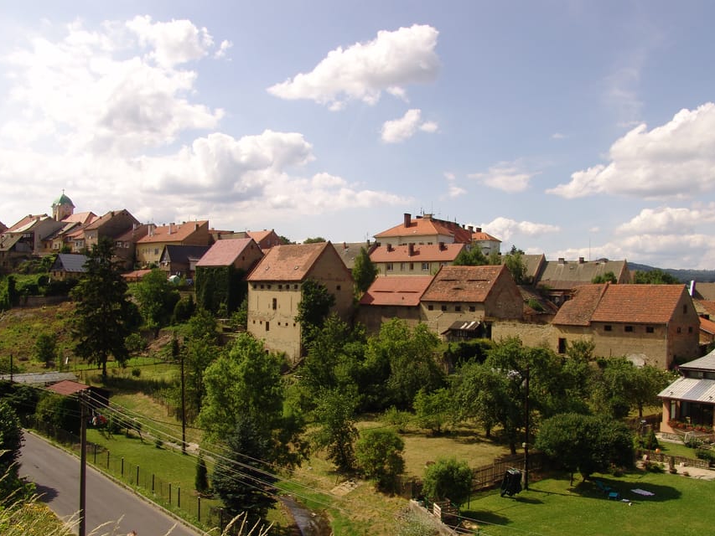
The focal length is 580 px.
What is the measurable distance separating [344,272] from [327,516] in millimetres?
31589

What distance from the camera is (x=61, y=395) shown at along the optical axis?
118 feet

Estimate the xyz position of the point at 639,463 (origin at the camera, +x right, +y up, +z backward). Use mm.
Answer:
(13872, -9623, -28781)

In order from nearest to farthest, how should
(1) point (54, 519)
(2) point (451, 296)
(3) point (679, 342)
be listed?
(1) point (54, 519), (3) point (679, 342), (2) point (451, 296)

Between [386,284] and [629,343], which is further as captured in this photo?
[386,284]

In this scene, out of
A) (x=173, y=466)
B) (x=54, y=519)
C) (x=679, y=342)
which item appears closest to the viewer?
(x=54, y=519)

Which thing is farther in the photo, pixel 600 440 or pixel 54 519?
pixel 600 440

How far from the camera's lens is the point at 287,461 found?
29174 mm

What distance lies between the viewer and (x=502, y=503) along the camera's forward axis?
25298 millimetres

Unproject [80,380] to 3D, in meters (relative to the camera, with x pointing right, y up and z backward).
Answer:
(-23.79, -9.67, -48.84)

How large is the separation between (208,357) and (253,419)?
13.0m

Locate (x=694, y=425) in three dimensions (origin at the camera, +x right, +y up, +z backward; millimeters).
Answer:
(18681, -8724, -32576)

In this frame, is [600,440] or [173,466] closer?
[600,440]

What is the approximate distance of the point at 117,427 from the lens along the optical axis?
120 feet

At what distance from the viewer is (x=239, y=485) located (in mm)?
22827

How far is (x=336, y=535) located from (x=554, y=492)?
10074 millimetres

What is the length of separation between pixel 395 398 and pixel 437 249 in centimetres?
3680

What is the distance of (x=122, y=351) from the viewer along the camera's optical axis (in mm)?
50212

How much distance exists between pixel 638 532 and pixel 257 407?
17.7 metres

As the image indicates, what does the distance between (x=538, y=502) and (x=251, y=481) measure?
12.3 m

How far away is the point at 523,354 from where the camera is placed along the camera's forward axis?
35.5m

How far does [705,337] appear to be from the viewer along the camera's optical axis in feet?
155

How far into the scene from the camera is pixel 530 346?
147 ft
